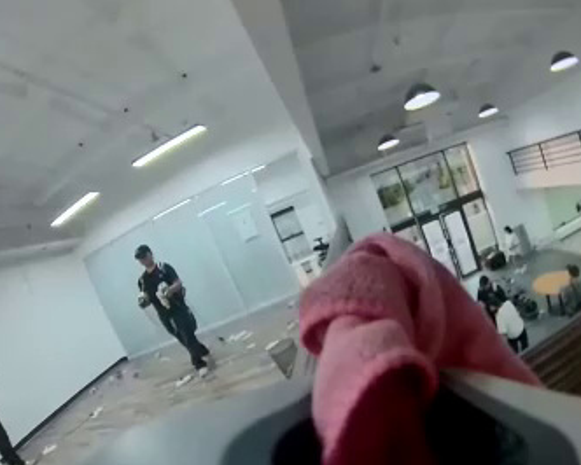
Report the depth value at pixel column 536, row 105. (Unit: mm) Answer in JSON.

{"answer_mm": 4483}

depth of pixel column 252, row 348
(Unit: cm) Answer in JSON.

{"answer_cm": 311.6}

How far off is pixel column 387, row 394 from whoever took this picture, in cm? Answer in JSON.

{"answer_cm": 8.1}

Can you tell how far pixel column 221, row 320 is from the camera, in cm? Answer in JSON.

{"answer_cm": 493.8}

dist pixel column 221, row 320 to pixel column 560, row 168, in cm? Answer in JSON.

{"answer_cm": 868.3}

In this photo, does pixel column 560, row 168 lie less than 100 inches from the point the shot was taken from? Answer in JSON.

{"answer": false}

